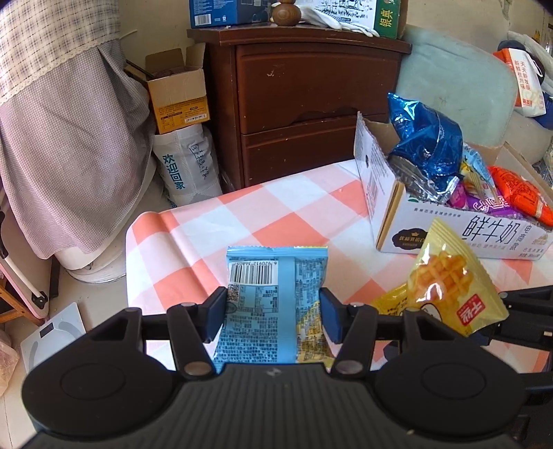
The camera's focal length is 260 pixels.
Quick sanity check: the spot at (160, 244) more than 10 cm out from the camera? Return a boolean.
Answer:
True
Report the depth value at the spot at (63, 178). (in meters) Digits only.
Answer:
0.355
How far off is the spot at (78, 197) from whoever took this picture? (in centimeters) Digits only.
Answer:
39.7
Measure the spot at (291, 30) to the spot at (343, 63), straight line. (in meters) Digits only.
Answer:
0.155
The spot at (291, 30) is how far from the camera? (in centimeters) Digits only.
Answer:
34.9
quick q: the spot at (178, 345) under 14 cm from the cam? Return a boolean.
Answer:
True
